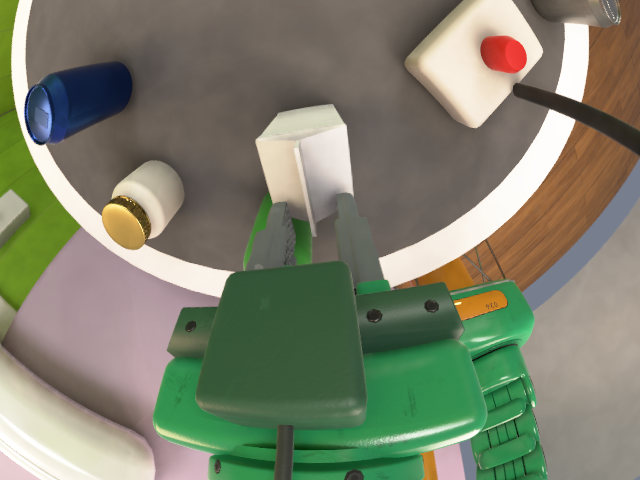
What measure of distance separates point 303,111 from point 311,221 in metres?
0.116

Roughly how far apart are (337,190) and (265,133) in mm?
60

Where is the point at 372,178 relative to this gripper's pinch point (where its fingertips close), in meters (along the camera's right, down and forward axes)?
(0.061, -0.052, 0.100)

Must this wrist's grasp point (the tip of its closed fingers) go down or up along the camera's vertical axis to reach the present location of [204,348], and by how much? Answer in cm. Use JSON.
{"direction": "down", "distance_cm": 5.0}

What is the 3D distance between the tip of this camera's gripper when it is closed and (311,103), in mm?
123

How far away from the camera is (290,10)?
146mm

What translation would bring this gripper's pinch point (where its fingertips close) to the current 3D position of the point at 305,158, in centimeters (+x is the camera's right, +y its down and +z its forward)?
(-0.4, -2.7, -3.3)

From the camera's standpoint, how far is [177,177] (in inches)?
9.55

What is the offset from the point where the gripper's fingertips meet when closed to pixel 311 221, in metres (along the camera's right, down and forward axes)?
(-0.001, 0.006, -0.025)

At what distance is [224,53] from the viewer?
168 mm

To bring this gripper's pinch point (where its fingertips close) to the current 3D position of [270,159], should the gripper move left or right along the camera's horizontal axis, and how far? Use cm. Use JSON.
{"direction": "left", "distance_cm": 2.6}

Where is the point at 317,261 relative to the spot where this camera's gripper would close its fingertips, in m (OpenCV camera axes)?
(0.000, 0.046, 0.177)

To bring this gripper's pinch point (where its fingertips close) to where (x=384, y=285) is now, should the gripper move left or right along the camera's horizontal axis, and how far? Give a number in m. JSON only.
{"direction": "right", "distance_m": 0.027}

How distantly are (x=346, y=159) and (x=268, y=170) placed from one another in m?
0.048

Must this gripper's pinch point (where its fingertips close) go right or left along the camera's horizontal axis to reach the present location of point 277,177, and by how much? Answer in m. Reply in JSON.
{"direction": "left", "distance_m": 0.022}

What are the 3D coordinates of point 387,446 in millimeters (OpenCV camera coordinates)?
(15, 46, 39)

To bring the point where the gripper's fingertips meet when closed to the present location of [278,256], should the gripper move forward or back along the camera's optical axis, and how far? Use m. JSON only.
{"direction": "back", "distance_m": 0.047}

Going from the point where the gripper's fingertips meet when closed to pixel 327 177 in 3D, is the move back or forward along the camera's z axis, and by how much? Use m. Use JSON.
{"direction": "back", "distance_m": 0.019}

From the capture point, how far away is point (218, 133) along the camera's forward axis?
0.719 ft

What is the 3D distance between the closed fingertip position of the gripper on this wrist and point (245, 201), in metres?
0.144
